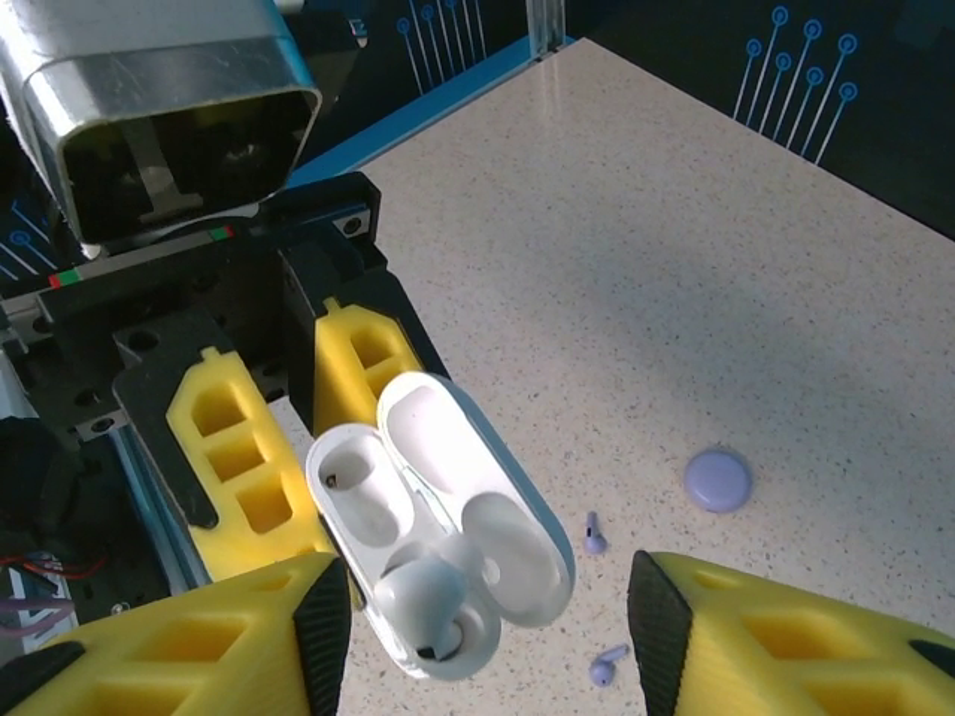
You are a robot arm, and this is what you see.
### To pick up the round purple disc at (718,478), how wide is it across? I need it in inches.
Maybe 1.9 in.

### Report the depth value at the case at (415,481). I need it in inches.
Estimated at 5.2 in.

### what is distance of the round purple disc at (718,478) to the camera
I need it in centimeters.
It's 44.9 cm away.

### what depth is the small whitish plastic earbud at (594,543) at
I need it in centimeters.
Roughly 44.9 cm from the viewpoint.

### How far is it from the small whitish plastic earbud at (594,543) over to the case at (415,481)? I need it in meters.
Straight line: 0.353 m.

